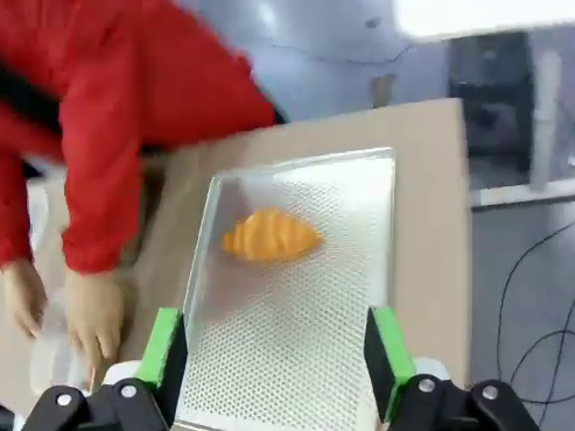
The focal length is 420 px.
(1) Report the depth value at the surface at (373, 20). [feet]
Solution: ~7 ft
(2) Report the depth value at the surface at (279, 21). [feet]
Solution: ~8 ft
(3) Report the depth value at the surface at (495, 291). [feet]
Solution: ~4 ft
